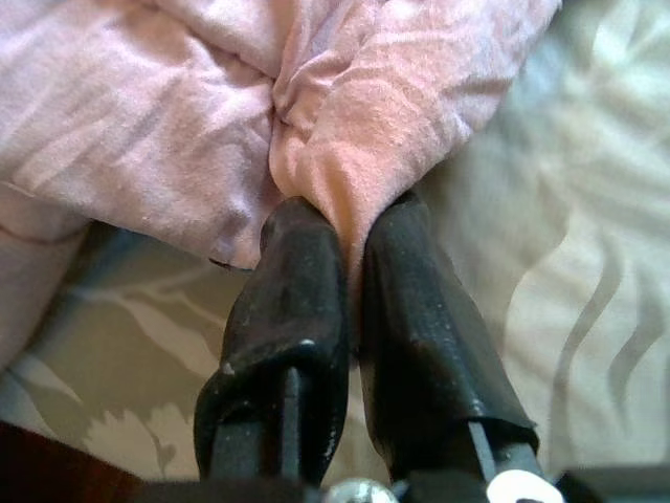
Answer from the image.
Prompt: The surface at 642,321 is less than 300 mm from camera, true?
1: No
2: Yes
Response: 2: Yes

Prompt: how much behind the surface at 336,228 is the surface at 153,61
1: 21 mm
2: 10 mm
3: 44 mm
Response: 3: 44 mm

Prompt: How long would a straight line from the surface at 468,244 to the surface at 642,321 be?
1: 36 mm
2: 12 mm
3: 21 mm
4: 64 mm
Response: 4: 64 mm

Prompt: Is distance camera to the surface at 500,335 smaller than 330 mm?
1: Yes
2: No
Response: 1: Yes

